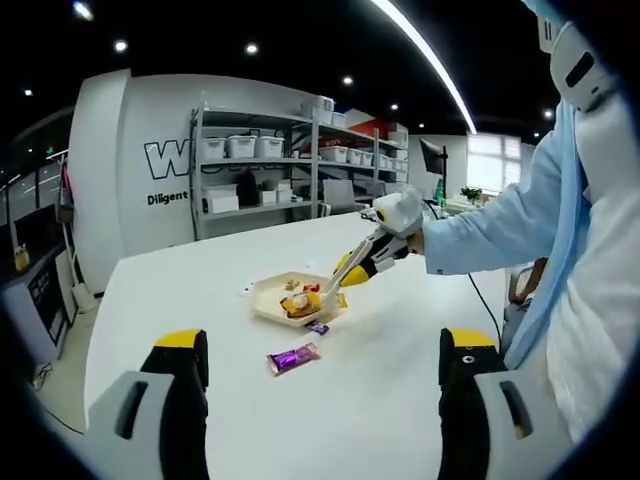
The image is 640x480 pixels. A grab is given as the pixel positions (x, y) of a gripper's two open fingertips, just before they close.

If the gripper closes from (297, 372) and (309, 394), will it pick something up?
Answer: No

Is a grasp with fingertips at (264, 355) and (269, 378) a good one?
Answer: No

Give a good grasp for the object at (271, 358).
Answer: [[287, 348], [300, 372]]

